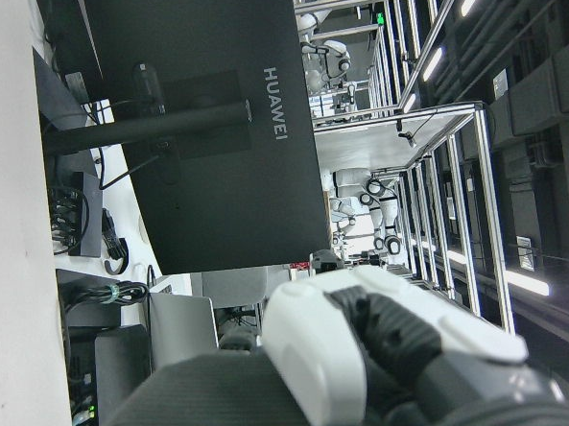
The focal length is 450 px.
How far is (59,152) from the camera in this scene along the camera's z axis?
25.83 inches

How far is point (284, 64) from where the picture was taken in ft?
2.194

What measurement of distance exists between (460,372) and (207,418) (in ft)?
0.162

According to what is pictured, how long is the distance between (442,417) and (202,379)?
2.01 inches

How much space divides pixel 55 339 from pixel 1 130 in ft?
0.843

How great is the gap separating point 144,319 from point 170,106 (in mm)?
459

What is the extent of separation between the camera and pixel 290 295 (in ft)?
0.346

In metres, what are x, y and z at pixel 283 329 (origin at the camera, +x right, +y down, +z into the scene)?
(0.000, 0.026, 0.098)

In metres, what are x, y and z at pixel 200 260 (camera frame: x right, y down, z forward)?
(-0.156, 0.088, 0.824)

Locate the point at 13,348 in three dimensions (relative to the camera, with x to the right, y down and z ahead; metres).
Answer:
(-0.294, 0.148, 0.480)

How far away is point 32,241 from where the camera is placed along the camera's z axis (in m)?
0.532

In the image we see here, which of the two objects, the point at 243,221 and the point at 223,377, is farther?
the point at 243,221

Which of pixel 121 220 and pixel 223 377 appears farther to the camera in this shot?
pixel 121 220

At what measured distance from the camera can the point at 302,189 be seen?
729 millimetres

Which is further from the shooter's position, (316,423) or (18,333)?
(18,333)

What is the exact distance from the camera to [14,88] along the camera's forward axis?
21.04 inches

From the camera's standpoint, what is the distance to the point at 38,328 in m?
0.524

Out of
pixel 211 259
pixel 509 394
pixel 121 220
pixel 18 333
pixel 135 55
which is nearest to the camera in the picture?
pixel 509 394

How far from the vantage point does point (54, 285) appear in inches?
22.18

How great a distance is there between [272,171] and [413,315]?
63.8 centimetres

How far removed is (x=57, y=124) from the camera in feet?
2.276

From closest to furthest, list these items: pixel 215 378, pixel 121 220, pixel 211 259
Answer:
pixel 215 378 → pixel 211 259 → pixel 121 220

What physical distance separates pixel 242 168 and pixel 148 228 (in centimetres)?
23.1
